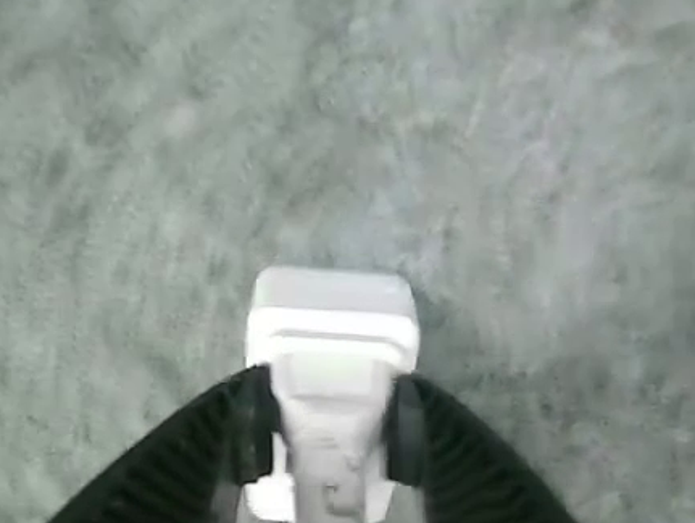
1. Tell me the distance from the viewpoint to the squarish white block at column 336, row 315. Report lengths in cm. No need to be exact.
The camera is 12 cm from the squarish white block at column 336, row 315.
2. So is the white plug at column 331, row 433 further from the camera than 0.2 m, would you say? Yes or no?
No.
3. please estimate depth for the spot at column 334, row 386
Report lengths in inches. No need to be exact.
Around 5 in.
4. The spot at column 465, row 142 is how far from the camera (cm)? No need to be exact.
It's about 13 cm away.
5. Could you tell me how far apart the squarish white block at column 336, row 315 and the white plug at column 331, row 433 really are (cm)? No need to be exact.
Best guess: 2 cm.
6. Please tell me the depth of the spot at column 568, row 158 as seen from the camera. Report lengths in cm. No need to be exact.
About 13 cm.
